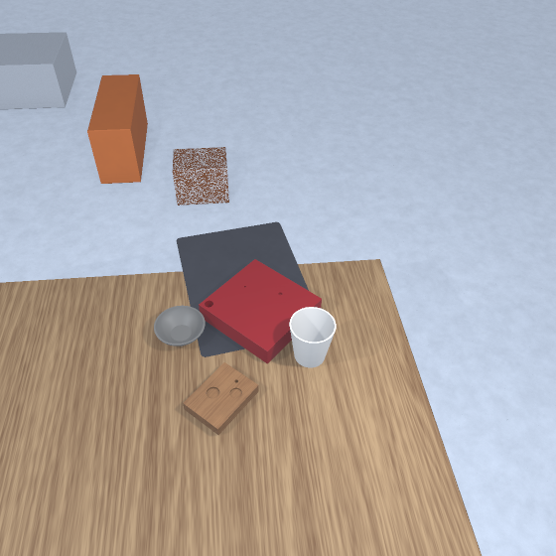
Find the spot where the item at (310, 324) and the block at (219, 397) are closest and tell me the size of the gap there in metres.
0.100m.
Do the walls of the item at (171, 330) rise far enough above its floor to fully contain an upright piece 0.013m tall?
Yes.
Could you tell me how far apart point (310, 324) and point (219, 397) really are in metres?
0.234m.
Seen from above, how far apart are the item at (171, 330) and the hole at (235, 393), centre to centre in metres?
0.203m.
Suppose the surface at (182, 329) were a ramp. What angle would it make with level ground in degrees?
3 degrees.
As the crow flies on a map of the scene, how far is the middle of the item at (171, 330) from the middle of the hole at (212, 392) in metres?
0.179m.
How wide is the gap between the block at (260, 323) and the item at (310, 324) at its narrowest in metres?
0.015m.
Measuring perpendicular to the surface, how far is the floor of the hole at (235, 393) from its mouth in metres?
0.004m.
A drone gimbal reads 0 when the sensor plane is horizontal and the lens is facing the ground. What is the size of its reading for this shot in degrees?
44 degrees.
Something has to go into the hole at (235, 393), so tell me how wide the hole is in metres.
0.023m.
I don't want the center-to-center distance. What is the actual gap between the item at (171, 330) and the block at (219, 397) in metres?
0.080m.
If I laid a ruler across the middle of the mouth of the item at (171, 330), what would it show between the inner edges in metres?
0.099m.
